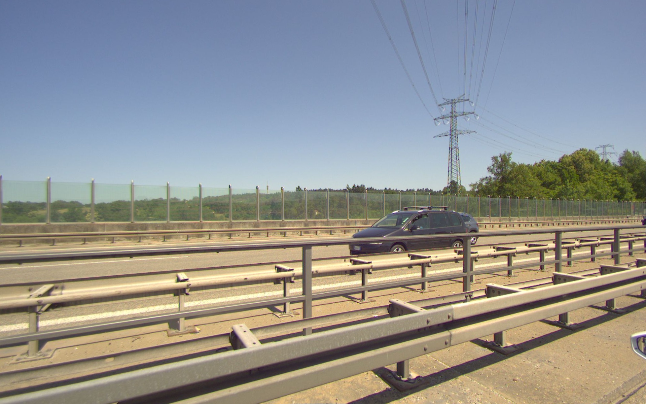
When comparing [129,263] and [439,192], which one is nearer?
[129,263]

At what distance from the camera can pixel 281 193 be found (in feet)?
83.1

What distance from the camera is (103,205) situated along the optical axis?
19.7m

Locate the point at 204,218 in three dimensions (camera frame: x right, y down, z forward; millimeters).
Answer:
(-8200, 902, 22497)

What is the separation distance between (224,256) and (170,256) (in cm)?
191

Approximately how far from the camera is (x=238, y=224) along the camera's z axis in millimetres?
23572

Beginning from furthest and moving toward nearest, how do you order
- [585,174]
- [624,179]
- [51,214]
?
[585,174] > [624,179] > [51,214]

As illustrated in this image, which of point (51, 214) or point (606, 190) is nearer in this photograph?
point (51, 214)

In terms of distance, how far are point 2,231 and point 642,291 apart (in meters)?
24.1

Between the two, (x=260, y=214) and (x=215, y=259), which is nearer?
(x=215, y=259)

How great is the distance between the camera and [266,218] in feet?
80.8

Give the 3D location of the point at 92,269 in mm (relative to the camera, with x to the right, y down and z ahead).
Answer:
(-6451, 1718, 9154)

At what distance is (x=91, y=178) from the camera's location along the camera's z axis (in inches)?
760

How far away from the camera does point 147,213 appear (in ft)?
68.2

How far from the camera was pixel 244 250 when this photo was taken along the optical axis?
1374 centimetres

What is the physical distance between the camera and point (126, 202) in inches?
797

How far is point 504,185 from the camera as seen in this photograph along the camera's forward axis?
7560 centimetres

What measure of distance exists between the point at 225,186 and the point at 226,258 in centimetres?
1299

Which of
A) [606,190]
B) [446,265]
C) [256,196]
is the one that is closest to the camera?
[446,265]

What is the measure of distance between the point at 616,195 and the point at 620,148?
14263mm

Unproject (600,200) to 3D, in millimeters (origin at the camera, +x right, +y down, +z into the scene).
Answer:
(45246, -572, 54457)

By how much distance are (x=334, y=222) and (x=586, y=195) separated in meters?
60.3

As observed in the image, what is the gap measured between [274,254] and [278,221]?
514 inches
